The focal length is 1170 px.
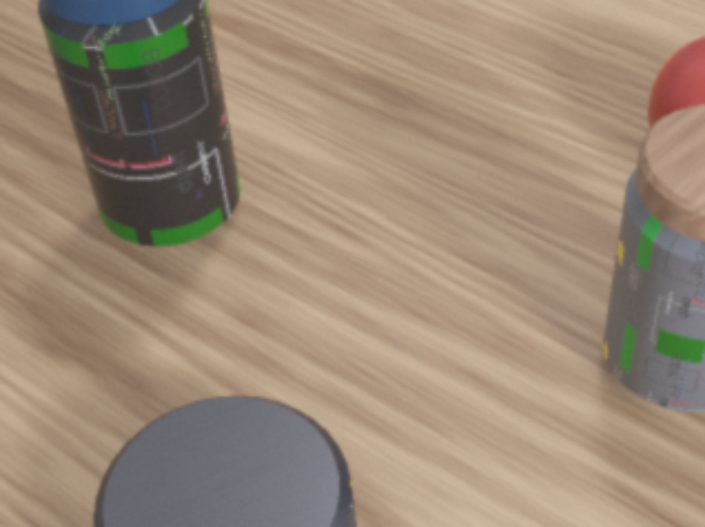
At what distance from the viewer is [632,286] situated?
40.3 centimetres

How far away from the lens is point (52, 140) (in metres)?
0.567

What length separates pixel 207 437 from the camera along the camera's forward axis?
39.7 centimetres

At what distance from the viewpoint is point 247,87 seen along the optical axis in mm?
586

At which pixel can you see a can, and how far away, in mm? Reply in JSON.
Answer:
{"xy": [227, 525], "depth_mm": 373}

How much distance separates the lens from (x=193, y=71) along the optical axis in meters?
0.453

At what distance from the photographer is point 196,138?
1.548 feet

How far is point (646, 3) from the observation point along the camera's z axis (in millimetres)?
616

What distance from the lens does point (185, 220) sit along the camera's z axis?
0.495 metres
